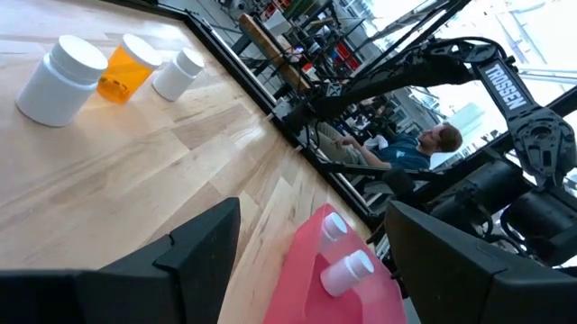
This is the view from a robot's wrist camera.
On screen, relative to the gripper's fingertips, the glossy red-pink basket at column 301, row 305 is lower.
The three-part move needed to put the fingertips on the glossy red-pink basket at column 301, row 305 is 0.1 centimeters left, 14.4 centimeters down and 9.6 centimeters forward.
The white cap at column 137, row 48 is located 30.1 centimeters from the end effector's fingertips.
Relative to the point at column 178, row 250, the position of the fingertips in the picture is higher.
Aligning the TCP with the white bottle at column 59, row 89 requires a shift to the left.
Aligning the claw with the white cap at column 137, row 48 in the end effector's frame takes 17.4 centimeters left and 6.7 centimeters up.
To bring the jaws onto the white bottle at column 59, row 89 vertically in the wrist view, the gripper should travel 3.3 centimeters up.
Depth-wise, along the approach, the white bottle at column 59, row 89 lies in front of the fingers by 13.6 centimeters.
